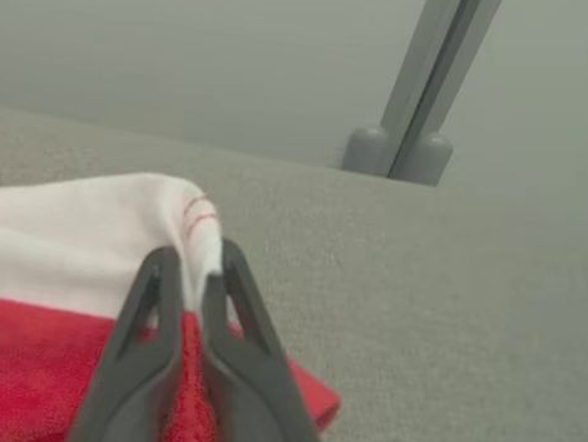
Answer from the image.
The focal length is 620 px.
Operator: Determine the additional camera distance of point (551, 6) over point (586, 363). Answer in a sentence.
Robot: The front-to-back separation from point (586, 363) back to point (551, 6) is 11.1 in.
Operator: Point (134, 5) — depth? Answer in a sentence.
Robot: The range from the camera to point (134, 5) is 23.3 in.
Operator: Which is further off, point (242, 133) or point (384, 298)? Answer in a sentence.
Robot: In this photo, of point (242, 133) and point (384, 298), the more distant one is point (242, 133).
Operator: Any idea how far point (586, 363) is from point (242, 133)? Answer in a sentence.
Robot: As the crow flies, point (586, 363) to point (242, 133) is 17.5 in.
